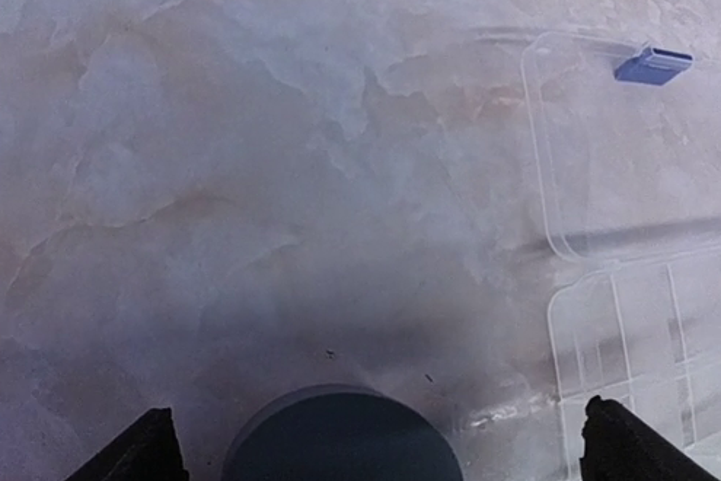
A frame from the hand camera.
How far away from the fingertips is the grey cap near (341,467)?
11 mm
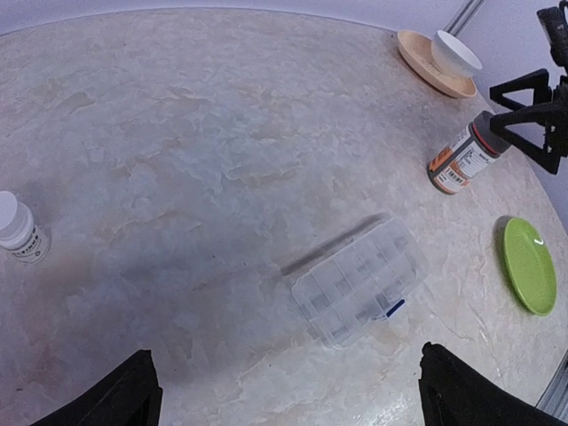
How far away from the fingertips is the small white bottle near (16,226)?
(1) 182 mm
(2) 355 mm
(1) 182 mm
